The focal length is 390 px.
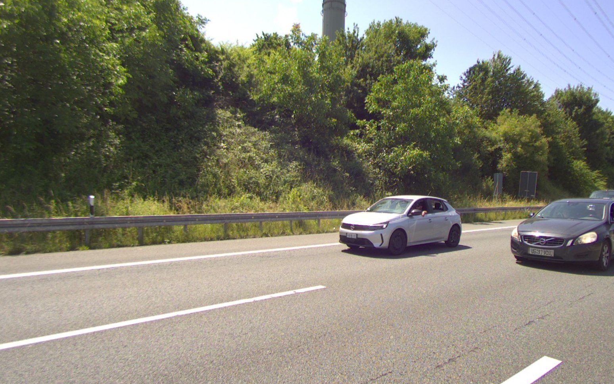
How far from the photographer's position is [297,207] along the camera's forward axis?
1580 centimetres

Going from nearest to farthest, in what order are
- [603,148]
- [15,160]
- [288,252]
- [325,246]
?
1. [288,252]
2. [325,246]
3. [15,160]
4. [603,148]

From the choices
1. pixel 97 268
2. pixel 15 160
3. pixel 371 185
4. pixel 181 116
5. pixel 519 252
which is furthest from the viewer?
pixel 371 185

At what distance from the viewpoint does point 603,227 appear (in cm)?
767

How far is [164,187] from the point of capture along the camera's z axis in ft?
50.5

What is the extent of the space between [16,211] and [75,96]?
8.03 metres

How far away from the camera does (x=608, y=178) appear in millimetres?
57521

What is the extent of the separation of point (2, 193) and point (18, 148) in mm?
1501

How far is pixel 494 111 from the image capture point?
132ft

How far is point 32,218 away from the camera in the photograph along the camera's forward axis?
35.0ft

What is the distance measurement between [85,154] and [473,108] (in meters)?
38.8

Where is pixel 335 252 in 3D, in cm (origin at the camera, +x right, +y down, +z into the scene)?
(73, 146, 984)

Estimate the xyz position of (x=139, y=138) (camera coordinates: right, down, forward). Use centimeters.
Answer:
(-746, -230, 1818)

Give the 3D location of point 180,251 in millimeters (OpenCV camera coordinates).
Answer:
(-3159, 1439, 10107)

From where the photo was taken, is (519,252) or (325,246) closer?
(519,252)

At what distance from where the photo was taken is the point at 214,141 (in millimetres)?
19515

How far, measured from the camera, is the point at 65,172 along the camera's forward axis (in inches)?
588

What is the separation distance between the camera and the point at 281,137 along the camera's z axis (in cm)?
2280

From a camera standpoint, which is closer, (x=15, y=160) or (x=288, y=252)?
(x=288, y=252)

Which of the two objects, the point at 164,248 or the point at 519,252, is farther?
the point at 164,248

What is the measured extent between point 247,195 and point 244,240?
4.73 meters

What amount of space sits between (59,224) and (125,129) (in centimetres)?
843

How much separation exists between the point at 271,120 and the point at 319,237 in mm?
12324
